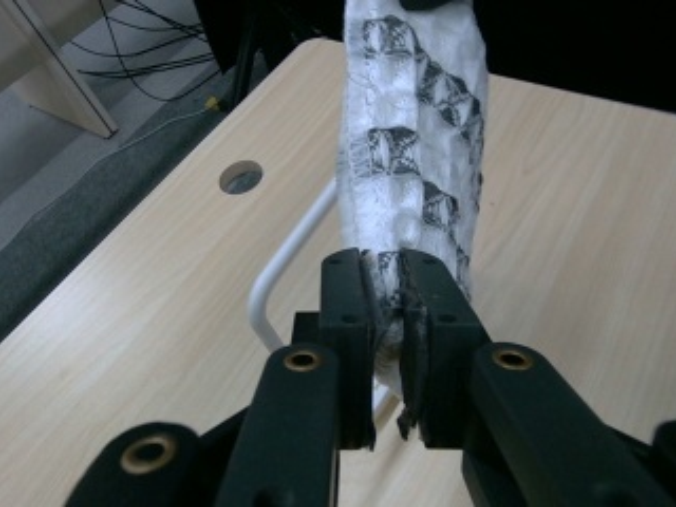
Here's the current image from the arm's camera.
Operator: Point (389, 24) is how far from the camera, in centimeters?
Robot: approx. 13.4 centimetres
Operator: What distance is point (537, 121) from the camera at, in centimeters?
Robot: approx. 46.7 centimetres
Operator: Can you tell how far point (113, 51) is from the camera, in centimeters?
Robot: approx. 186.7 centimetres
Operator: Find the depth of point (565, 290). Give it in centimeters.
Robot: approx. 36.3 centimetres
Operator: closer to camera: point (596, 151) or point (491, 298)?
Robot: point (491, 298)
Operator: Distance of point (596, 119) from the lens, in centimeters?
Robot: approx. 45.5 centimetres
Operator: What's the distance between point (596, 151) and point (565, 290), in centimeters?
Robot: approx. 16.0 centimetres
Operator: Please estimate how far point (537, 121) lies from point (113, 51). Give it in centimeters.
Robot: approx. 192.1 centimetres
